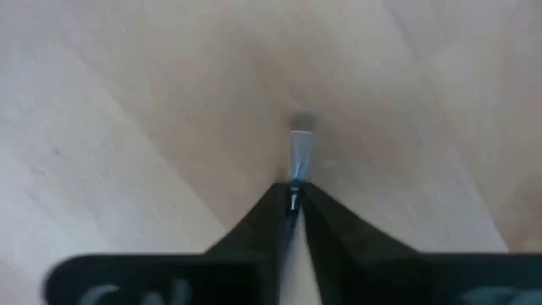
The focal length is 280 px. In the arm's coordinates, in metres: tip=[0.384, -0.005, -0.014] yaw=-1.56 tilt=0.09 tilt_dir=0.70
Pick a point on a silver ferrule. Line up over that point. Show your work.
Silver ferrule: at (298, 168)
Spot straight below the gripper: (296, 200)
Gap right in the picture ≈ -0.001 m
Gap up in the picture ≈ 0.021 m
Picture right, in the arm's axes = (cos(yaw), sin(yaw)) = (cos(-1.56), sin(-1.56)) = (0.011, -1.000)
Picture up, in the arm's axes = (-sin(yaw), cos(yaw)) = (1.000, 0.011)
Move = gap right × picture right + gap up × picture up = -0.001 × (0.011, -1.000) + 0.021 × (1.000, 0.011) = (0.021, 0.001) m
Goal = tip + move = (0.384, -0.005) + (0.021, 0.001) = (0.405, -0.004) m
Length of the move = √(0.021² + 0.001²) = 0.021 m
Already lined up (within 0.02 m)? 0.021 ≥ 0.02, so no
